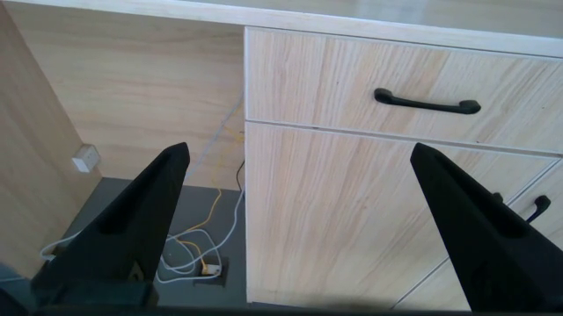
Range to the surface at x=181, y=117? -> Looks like 1012mm.
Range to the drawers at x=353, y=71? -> Looks like 323mm.
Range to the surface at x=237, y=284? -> Looks like 1036mm.
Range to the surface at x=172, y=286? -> Looks like 1020mm.
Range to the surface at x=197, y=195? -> Looks like 1238mm.
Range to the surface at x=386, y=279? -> Looks like 711mm.
